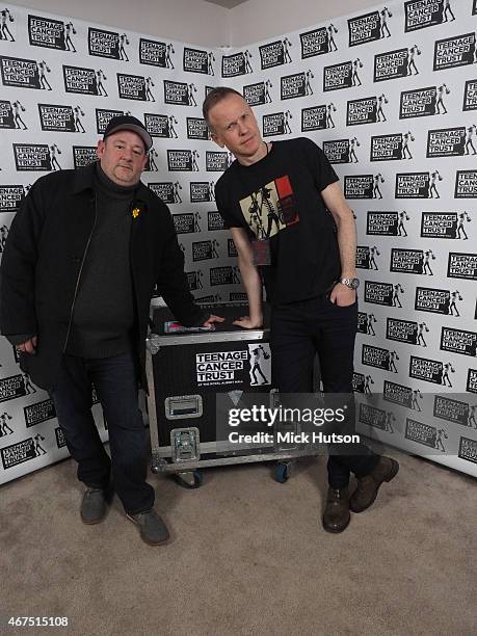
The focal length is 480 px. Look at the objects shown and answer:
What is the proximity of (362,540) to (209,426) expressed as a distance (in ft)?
2.54

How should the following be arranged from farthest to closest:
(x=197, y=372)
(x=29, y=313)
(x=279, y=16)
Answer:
(x=279, y=16) → (x=197, y=372) → (x=29, y=313)

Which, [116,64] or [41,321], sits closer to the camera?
[41,321]

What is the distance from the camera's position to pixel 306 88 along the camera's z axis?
2.39 meters

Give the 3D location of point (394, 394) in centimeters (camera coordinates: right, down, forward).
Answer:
(78, 38, 239)

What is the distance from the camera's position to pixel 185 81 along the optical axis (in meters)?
2.57

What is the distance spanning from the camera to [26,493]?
216 cm

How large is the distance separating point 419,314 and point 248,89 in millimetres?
1543

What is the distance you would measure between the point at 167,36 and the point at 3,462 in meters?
2.31

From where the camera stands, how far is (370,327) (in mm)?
2398

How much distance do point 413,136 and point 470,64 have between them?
324 mm

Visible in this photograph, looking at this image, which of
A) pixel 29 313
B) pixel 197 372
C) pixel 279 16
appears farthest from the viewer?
pixel 279 16

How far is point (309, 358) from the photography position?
1888mm

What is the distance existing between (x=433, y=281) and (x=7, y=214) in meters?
1.87

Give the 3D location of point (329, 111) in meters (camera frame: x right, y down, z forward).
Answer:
(0.45, -1.01, 2.32)

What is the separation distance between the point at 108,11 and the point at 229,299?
1.63 metres

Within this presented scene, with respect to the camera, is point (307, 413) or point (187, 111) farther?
point (187, 111)

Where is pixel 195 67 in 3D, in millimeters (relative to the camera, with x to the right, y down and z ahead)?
(-233, -1374, 2609)

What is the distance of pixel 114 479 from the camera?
188cm

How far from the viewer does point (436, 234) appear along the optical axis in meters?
2.06

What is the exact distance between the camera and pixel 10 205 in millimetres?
2037

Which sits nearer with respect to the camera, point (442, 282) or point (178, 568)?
point (178, 568)

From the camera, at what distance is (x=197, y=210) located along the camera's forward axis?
9.06 ft
